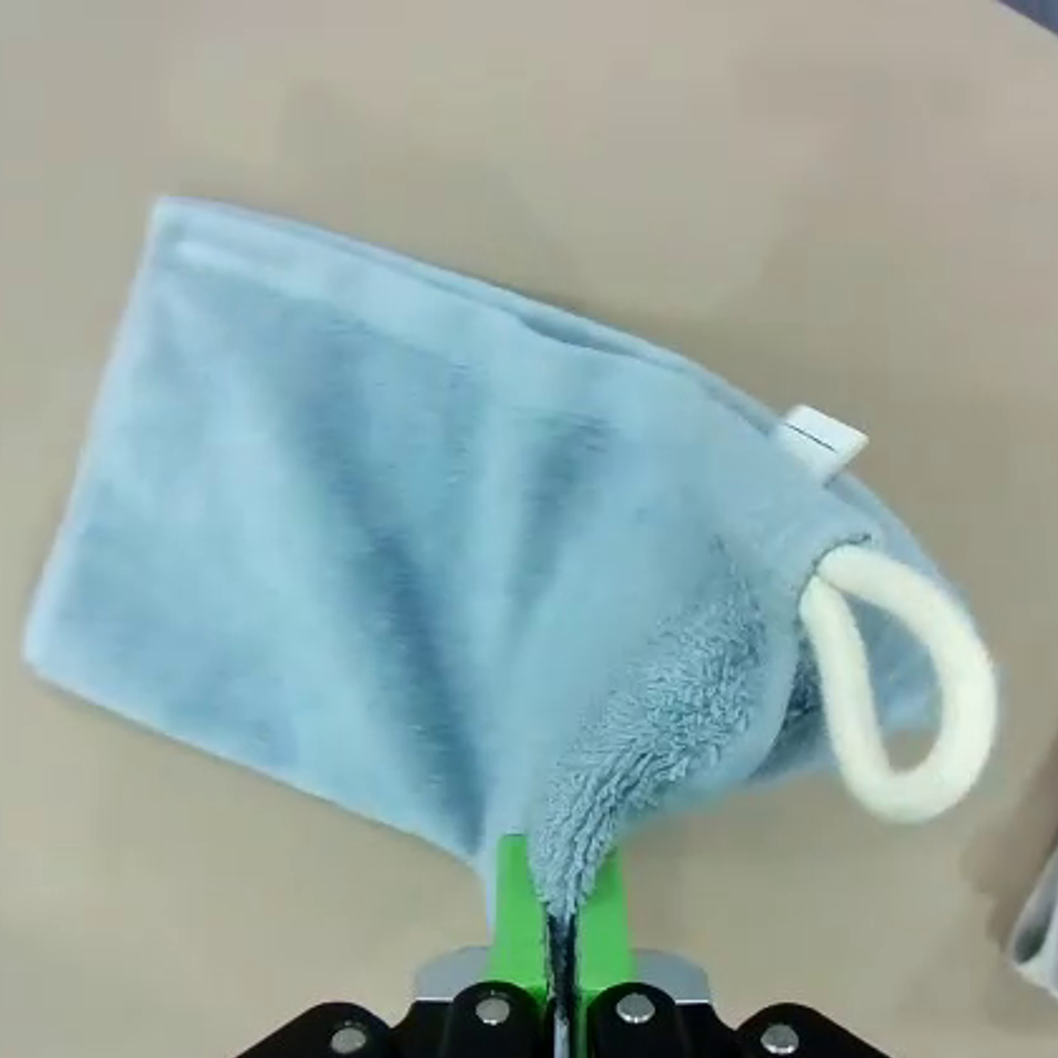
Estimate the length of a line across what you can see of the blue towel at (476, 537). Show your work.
True span ≈ 17.8 cm
Endpoints: (353, 809), (577, 319)
Span in pixels = sqrt((577 - 353)^2 + (809 - 319)^2) = 539 px
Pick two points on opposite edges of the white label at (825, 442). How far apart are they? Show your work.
True span ≈ 2.5 cm
Endpoints: (791, 412), (848, 462)
Span in pixels = sqrt((848 - 791)^2 + (462 - 412)^2) = 76 px
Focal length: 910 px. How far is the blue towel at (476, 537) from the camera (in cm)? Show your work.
Distance from the camera = focal length * true span / span in pixels = 910 * 17.8 / 539 = 30.1 cm
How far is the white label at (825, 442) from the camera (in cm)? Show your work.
Distance from the camera = focal length * true span / span in pixels = 910 * 2.5 / 76 = 29.9 cm
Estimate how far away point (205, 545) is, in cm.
28.3
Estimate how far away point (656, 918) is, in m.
0.318
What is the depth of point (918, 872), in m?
0.319
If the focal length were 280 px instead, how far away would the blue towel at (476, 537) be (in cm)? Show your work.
Distance from the camera = focal length * true span / span in pixels = 280 * 17.8 / 539 = 9.2 cm
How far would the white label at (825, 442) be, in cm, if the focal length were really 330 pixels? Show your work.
Distance from the camera = focal length * true span / span in pixels = 330 * 2.5 / 76 = 10.9 cm
